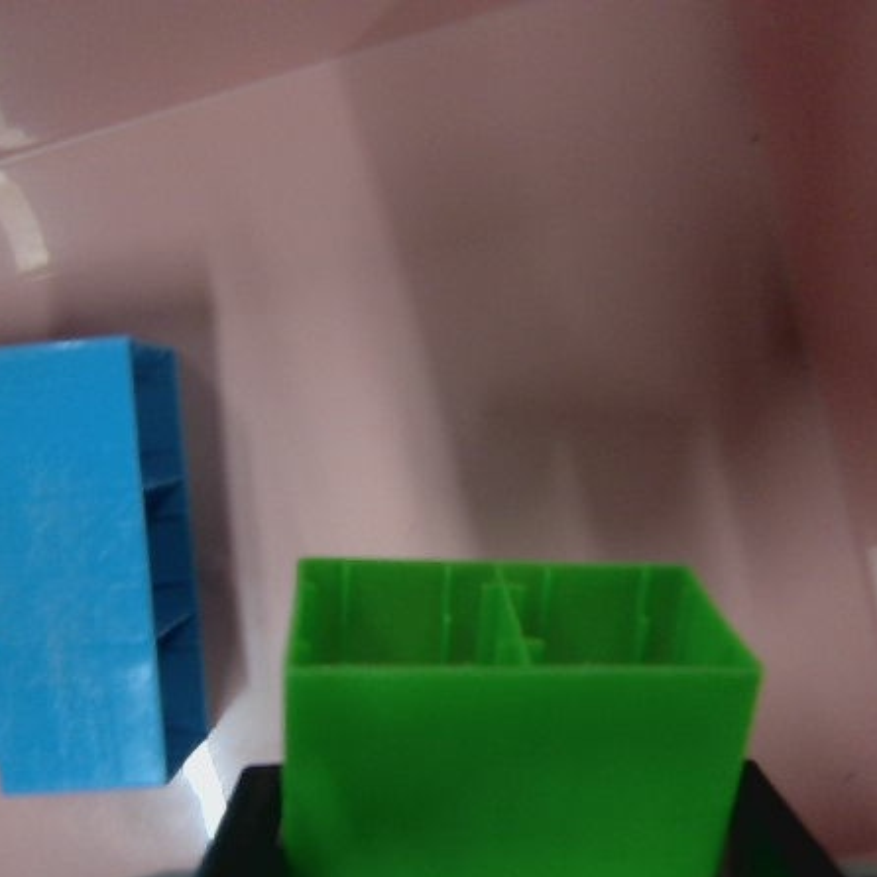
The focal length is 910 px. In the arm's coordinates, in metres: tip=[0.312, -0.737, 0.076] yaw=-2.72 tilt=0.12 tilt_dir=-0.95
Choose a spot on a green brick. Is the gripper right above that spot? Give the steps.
Green brick: pixel (514, 738)
Going straight down, the gripper lands at: (496, 803)
Error right in the image ≈ 0.002 m
Error up in the image ≈ 0.021 m
Image right, in the arm's axes = (cos(yaw), sin(yaw)) = (cos(-2.72), sin(-2.72)) = (-0.912, -0.409)
Image up, in the arm's axes = (-sin(yaw), cos(yaw)) = (0.409, -0.912)
Move = error right · image right + error up · image up = 0.002 · (-0.912, -0.409) + 0.021 · (0.409, -0.912) = (0.007, -0.020) m
Target = tip + move = (0.312, -0.737) + (0.007, -0.020) = (0.319, -0.757) m
Distance to move = √(0.007² + (-0.020)²) = 0.021 m
Lined up (within 0.02 m)? 0.021 ≥ 0.02, so no
